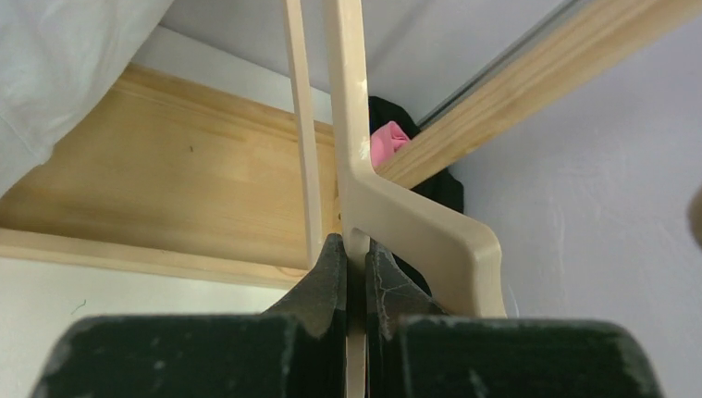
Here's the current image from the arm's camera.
Between the spot at (288,130) and the spot at (518,358), the one lying at greater depth is the spot at (288,130).
When the spot at (659,330) and the spot at (327,299) are compared by camera distance, the farther is the spot at (659,330).
The spot at (122,258) is at a depth of 16 inches.
The distance separating the spot at (688,113) and the spot at (659,330) is roughly 8 inches.
From the lens, the spot at (55,227) is about 17 inches away.
